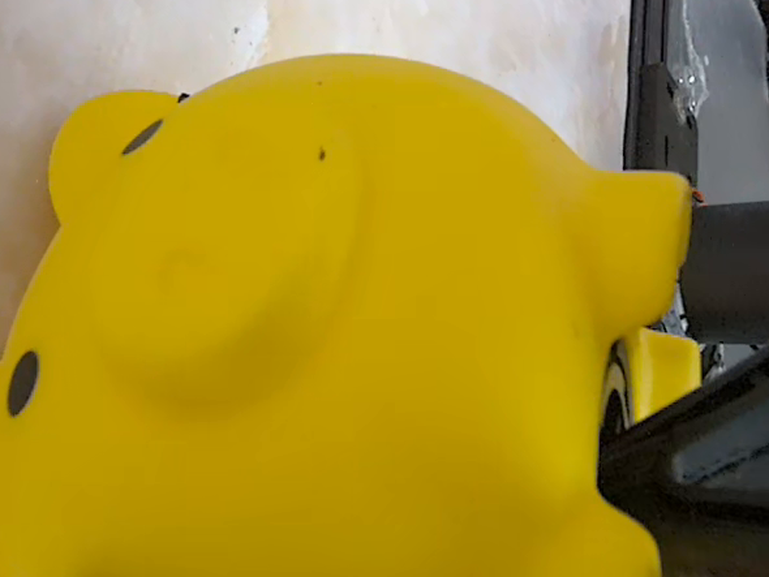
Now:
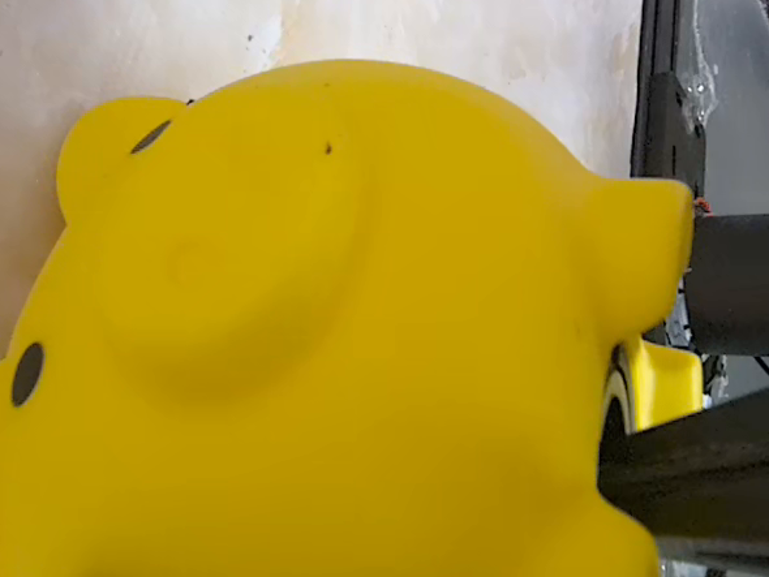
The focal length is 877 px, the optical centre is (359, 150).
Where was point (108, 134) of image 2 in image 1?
[100, 133]
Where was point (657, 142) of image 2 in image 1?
[650, 134]
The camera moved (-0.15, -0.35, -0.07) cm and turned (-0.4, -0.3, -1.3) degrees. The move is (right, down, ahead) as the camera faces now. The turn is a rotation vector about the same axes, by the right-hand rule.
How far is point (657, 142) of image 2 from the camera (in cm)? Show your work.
In image 1: (650, 134)
Lens distortion: small
With the camera's turn undone = (650, 134) rotated by (0.4, 0.3, 1.3) degrees = (656, 135)
Disparity in y = 135 − 142 = -7 px, too small to triangulate
Estimated depth ≈ 43.2 cm
